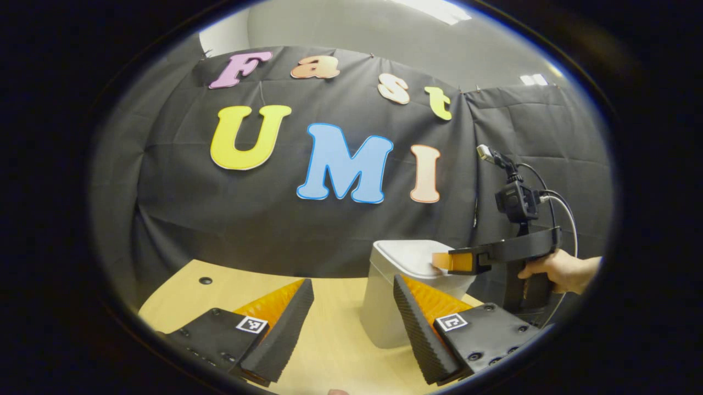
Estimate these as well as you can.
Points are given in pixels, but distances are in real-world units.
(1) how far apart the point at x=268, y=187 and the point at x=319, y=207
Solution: 230 mm.
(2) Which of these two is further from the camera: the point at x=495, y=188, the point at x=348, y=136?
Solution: The point at x=495, y=188.
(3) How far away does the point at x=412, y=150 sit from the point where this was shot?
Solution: 822 mm.
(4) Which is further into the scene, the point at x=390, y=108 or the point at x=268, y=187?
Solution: The point at x=390, y=108.
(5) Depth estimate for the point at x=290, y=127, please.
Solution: 659 mm.
